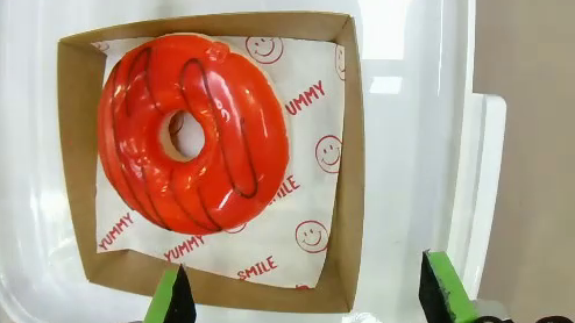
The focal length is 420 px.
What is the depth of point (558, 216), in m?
0.19
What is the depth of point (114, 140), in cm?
17.6
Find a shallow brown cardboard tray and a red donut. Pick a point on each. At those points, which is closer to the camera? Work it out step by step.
Shallow brown cardboard tray: at (126, 270), depth ~ 20.9 cm
Red donut: at (208, 193), depth ~ 17.2 cm
Comparison: 17.2 < 20.9
Closer to the camera: red donut
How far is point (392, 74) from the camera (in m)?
0.18
